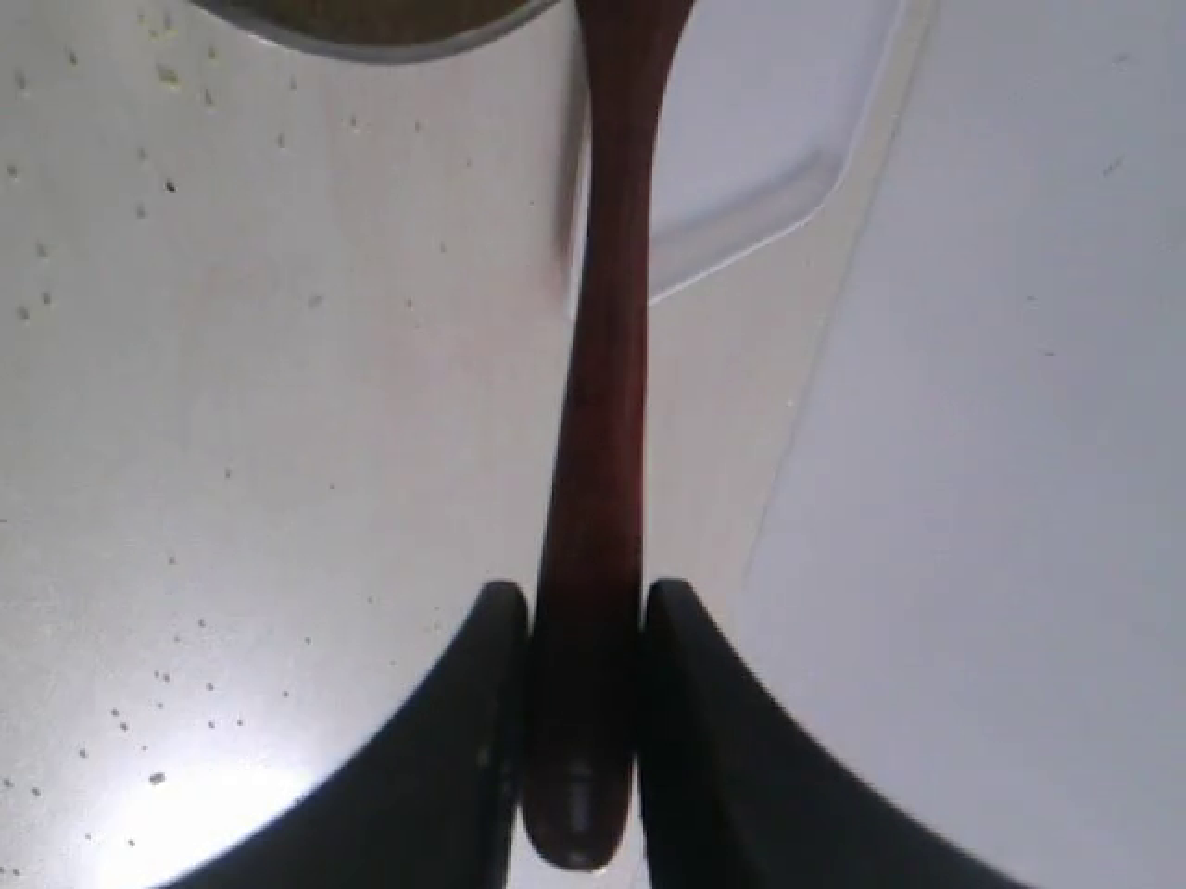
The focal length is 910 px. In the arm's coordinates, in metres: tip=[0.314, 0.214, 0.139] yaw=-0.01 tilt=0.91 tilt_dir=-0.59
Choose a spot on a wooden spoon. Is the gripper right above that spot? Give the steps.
Wooden spoon: pixel (582, 671)
Spot straight below the gripper: (48, 192)
Offset right in the image ≈ -0.008 m (as if seen from straight overhead; perspective puts the point's pixel right of the landing spot)
Offset up in the image ≈ 0.012 m (as if seen from straight overhead; perspective puts the point's pixel below the landing spot)
Image right, in the arm's axes = (cos(yaw), sin(yaw)) = (cos(-0.01), sin(-0.01)) = (1.000, -0.010)
Image up, in the arm's axes = (-sin(yaw), cos(yaw)) = (0.010, 1.000)
Move = offset right * image right + offset up * image up = -0.008 * (1.000, -0.010) + 0.012 * (0.010, 1.000) = (-0.008, 0.012) m
New position = tip + move = (0.314, 0.214) + (-0.008, 0.012) = (0.306, 0.226) m
Length of the move = sqrt((-0.008)^2 + 0.012^2) = 0.014 m
Lined up (within 0.02 m)? 0.014 < 0.02, so yes
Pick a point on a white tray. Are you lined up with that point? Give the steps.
White tray: pixel (775, 78)
Spot straight below the gripper: (48, 192)
Offset right in the image ≈ 0.268 m
Offset up in the image ≈ -0.066 m (as if seen from straight overhead; perspective puts the point's pixel above the landing spot)
Image right, in the arm's axes = (cos(yaw), sin(yaw)) = (cos(-0.01), sin(-0.01)) = (1.000, -0.010)
Image up, in the arm's axes = (-sin(yaw), cos(yaw)) = (0.010, 1.000)
Move = offset right * image right + offset up * image up = 0.268 * (1.000, -0.010) + (-0.066) * (0.010, 1.000) = (0.267, -0.069) m
New position = tip + move = (0.314, 0.214) + (0.267, -0.069) = (0.581, 0.145) m
Length of the move = sqrt(0.267^2 + (-0.069)^2) = 0.276 m
Lined up (within 0.02 m)? 0.276 >= 0.02, so no
